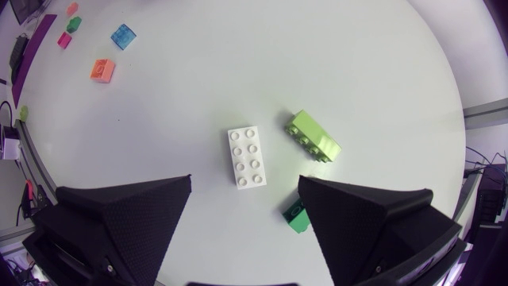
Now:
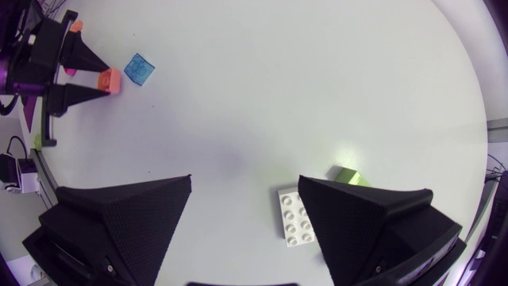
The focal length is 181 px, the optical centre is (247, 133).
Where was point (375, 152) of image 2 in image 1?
[327, 104]
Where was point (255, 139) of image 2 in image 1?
[210, 86]
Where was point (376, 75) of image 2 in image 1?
[327, 41]
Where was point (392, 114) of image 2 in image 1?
[344, 74]
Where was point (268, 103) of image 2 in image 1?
[224, 58]
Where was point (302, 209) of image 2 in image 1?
[250, 145]
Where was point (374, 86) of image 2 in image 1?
[324, 50]
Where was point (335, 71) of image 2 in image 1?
[286, 36]
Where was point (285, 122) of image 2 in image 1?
[237, 73]
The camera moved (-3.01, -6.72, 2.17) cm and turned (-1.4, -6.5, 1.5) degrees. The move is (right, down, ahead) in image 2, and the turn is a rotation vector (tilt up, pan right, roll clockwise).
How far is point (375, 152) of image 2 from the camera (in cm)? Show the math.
In image 1: (327, 104)
Lens distortion: too large to triangulate
Estimated depth ≈ 17.8 cm
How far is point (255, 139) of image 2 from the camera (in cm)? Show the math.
In image 1: (210, 86)
Lens distortion: small
With the camera's turn undone = (210, 86) rotated by (1.4, 6.5, -1.5) degrees = (230, 83)
Parallax in y = 83 - 139 = -56 px
Pixels from centre = 83 - 133 = -50 px
Depth = (focal length × move down - pixels from centre × move ahead) / parallax = (181 × (-6.72) - (-50) × 2.17) / (-56) = (-1216.32 - (-108.5)) / (-56) = -1107.82 / (-56) = 19.8 cm
